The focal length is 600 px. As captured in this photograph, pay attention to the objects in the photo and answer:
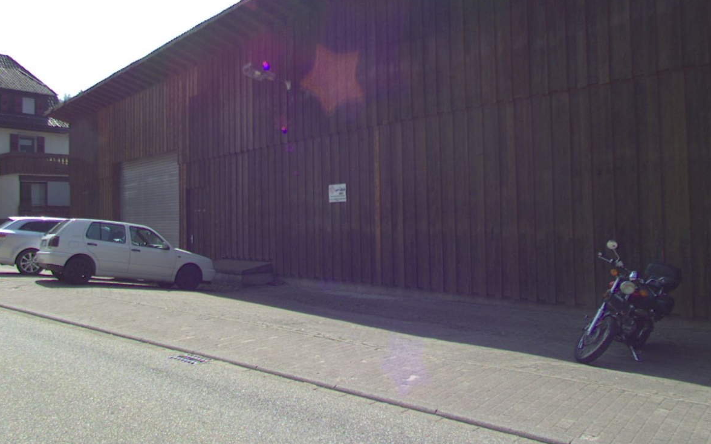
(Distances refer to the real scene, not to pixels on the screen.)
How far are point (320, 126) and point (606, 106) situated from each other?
261 inches

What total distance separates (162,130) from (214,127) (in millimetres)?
3691

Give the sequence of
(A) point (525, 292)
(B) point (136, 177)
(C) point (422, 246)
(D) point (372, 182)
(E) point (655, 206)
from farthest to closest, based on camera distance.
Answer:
(B) point (136, 177) → (D) point (372, 182) → (C) point (422, 246) → (A) point (525, 292) → (E) point (655, 206)

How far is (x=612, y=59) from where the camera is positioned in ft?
29.9

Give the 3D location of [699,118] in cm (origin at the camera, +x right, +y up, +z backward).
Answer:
(449, 133, -834)

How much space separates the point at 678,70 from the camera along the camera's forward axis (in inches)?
333

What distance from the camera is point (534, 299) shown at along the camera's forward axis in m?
10.3

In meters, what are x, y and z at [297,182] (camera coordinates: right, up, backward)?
(-1.42, 0.94, -14.73)

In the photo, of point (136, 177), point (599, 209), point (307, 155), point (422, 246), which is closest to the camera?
point (599, 209)

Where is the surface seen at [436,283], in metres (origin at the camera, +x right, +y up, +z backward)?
(1.50, -1.11, -11.62)

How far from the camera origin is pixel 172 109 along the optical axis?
64.4ft

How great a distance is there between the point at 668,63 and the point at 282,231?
9.30 metres

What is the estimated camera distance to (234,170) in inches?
665

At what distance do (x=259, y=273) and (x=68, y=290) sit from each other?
5.15m

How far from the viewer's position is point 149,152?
2133 centimetres

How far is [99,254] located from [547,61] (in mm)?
9442

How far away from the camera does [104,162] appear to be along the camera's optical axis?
24.8 metres

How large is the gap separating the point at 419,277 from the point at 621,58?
5135 mm

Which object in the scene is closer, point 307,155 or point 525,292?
point 525,292

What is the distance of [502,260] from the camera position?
34.6ft

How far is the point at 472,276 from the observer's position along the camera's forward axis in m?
11.1

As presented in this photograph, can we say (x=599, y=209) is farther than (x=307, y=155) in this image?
No

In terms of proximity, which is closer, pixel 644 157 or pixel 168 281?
pixel 644 157
